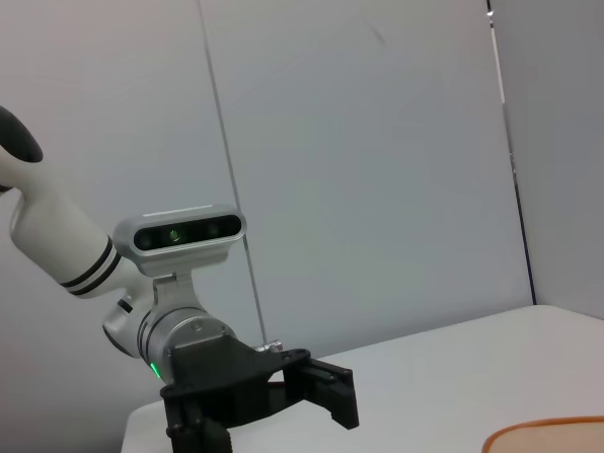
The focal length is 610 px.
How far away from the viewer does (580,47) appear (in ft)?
2.440

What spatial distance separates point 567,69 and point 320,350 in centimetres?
49.6

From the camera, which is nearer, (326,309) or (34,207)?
(34,207)

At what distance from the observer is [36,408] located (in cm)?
78.3

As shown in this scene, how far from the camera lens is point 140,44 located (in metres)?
0.804

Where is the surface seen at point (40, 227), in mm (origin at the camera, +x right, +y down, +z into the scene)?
(-211, 1, 497)

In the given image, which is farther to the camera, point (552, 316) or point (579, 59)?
point (552, 316)

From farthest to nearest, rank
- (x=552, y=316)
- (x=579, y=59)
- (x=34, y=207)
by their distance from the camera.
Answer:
(x=552, y=316), (x=579, y=59), (x=34, y=207)

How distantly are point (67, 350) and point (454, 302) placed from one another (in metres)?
0.551

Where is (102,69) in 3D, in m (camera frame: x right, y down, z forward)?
(-0.255, -0.201, 0.793)

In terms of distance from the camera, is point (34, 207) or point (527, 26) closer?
point (34, 207)

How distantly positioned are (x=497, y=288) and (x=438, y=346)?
0.539 feet

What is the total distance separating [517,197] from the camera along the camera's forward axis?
36.92 inches

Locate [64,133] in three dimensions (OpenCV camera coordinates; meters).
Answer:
(-0.302, -0.119, 0.787)

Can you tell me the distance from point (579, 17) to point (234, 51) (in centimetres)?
43.1

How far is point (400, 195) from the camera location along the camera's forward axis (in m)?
0.900

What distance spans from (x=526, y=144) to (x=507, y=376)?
35.6cm

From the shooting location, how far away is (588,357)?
0.712 m

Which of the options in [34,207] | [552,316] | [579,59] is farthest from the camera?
[552,316]

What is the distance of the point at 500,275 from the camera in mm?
943

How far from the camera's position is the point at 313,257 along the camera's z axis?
0.875 meters

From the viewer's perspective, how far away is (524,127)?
886mm

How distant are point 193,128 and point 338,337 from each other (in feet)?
1.189
